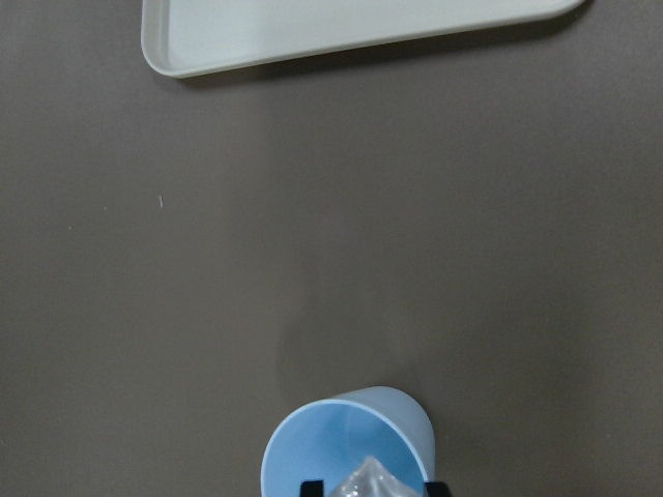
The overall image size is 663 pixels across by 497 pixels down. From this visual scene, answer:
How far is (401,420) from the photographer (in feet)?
0.71

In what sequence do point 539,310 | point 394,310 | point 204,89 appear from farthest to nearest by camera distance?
point 204,89
point 394,310
point 539,310

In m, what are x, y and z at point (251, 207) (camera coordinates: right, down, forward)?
(-0.055, -0.027, 0.324)

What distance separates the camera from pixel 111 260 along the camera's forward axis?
0.36 metres

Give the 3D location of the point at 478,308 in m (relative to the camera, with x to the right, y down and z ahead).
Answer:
(0.082, 0.034, 0.270)

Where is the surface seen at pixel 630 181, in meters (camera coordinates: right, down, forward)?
(0.155, -0.034, 0.249)

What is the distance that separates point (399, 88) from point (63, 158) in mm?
275

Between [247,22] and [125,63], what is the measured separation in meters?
0.11

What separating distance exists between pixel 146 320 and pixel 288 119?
17.6cm

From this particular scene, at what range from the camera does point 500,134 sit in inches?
10.74

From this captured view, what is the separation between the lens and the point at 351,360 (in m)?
0.29

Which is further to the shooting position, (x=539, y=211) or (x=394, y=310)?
(x=394, y=310)

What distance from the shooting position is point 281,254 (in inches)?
12.37

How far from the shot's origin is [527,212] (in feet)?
0.87

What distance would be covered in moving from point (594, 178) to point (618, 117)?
0.113 feet

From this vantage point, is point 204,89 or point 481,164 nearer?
point 481,164

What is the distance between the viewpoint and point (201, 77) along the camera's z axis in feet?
1.14

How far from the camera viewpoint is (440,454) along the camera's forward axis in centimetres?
27.1

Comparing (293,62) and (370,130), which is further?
(293,62)

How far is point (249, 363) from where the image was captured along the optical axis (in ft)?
1.04

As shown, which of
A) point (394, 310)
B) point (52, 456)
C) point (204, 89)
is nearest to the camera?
point (394, 310)

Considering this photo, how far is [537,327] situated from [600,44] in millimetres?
158

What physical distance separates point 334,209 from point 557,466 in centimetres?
18.9
